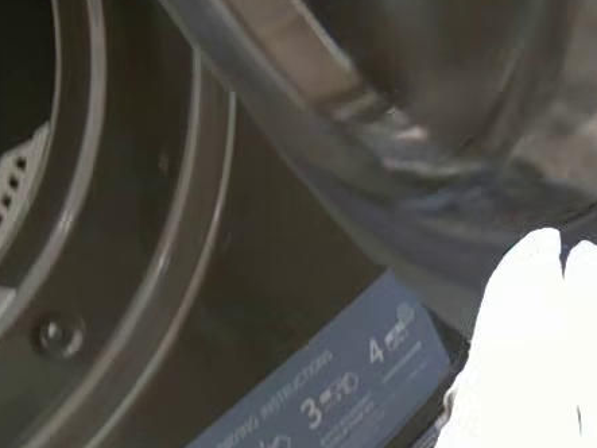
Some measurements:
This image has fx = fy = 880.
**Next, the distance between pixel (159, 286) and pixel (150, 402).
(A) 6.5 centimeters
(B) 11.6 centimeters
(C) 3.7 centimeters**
A

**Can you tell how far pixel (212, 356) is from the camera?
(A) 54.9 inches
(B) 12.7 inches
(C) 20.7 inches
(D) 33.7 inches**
C

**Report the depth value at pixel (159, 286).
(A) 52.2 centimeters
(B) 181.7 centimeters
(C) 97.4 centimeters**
A

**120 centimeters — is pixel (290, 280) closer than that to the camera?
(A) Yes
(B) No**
A

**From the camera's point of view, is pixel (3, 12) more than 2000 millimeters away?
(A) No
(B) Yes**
A

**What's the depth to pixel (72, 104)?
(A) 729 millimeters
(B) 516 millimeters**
B

